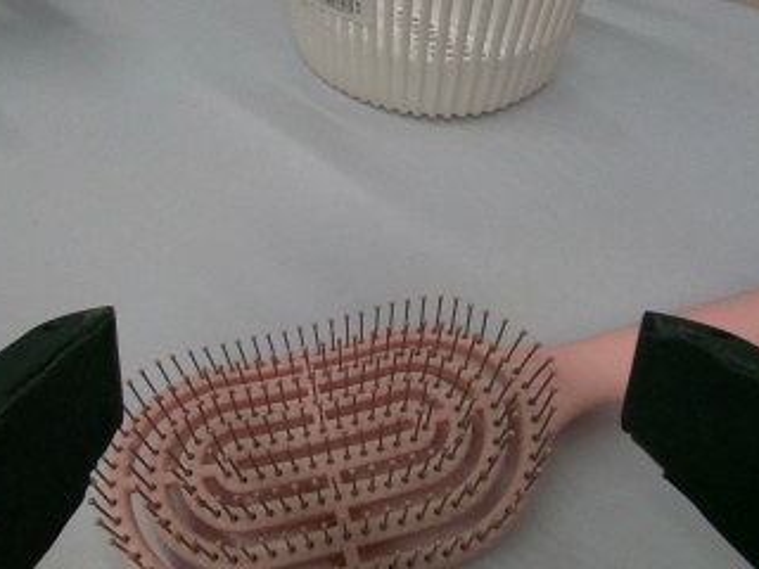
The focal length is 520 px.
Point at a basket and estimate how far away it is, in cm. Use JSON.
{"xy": [435, 55], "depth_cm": 22.2}
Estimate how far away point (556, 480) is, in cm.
14.7
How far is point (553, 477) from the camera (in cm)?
14.7
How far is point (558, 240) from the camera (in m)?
0.201
